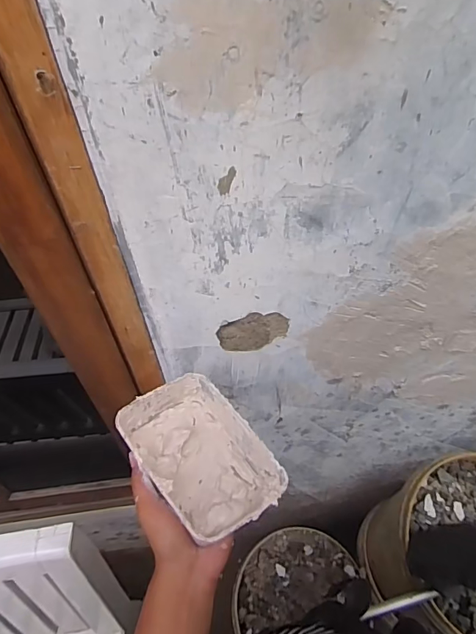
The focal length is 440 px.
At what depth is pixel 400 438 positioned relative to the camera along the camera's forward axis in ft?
2.98

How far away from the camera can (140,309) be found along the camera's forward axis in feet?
1.68

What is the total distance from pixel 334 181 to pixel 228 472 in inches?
12.73

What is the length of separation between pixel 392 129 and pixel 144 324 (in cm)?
34.1

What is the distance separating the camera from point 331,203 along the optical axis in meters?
0.43

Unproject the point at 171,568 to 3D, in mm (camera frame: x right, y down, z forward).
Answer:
(-62, 234, 420)

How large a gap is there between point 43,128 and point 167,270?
0.591 feet

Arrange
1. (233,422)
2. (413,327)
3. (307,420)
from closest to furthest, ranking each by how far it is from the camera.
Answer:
1. (233,422)
2. (413,327)
3. (307,420)

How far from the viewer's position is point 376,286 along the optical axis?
20.94 inches

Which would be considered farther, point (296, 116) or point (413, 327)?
point (413, 327)

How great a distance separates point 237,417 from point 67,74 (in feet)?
1.19

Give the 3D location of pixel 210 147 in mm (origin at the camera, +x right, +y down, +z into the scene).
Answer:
(-23, -144, 367)

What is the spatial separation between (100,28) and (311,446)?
78.3cm

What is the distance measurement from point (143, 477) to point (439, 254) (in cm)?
40.6

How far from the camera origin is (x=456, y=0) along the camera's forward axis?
30.1 centimetres

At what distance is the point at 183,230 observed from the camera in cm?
43.0

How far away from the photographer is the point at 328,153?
0.38 metres

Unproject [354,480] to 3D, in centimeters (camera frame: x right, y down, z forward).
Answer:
(27.8, 38.7, 105.4)

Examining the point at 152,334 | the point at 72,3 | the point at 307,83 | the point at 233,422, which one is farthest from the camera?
the point at 152,334

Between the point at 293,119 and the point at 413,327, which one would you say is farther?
the point at 413,327

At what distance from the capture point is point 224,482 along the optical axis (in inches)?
18.64

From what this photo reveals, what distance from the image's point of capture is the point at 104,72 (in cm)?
31.1
